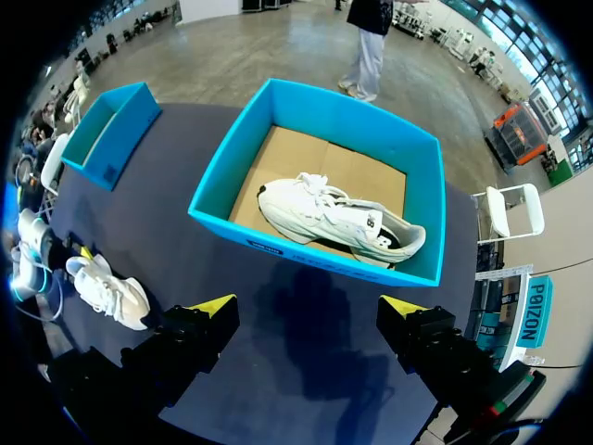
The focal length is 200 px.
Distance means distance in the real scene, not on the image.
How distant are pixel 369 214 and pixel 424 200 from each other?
146mm

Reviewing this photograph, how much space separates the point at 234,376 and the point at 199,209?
1.066 feet

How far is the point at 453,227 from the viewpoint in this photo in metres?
0.429

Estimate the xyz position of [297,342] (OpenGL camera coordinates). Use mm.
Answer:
(-21, -215, -322)

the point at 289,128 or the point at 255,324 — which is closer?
the point at 255,324

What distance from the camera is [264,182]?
385 millimetres

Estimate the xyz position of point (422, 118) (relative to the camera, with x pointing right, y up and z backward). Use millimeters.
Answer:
(1260, 1223, -1655)

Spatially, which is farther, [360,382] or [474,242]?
[474,242]

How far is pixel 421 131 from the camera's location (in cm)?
31.3

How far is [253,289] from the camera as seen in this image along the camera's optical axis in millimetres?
337

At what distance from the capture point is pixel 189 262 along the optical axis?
0.330 meters

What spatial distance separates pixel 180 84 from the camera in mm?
1405

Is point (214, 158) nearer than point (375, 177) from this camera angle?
Yes

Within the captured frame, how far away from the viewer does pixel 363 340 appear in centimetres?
33.6

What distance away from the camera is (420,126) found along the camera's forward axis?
5.264 feet

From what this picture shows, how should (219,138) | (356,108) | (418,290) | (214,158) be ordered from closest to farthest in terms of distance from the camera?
(214,158)
(356,108)
(418,290)
(219,138)

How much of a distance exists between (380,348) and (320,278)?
205 mm

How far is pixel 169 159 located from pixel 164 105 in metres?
0.278

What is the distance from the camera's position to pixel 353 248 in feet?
1.127

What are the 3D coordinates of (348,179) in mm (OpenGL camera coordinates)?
(87, 106, -411)

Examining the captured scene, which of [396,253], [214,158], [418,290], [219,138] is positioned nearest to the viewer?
[214,158]

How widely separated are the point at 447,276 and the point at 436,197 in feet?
0.768

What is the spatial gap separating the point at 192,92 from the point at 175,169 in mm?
1845
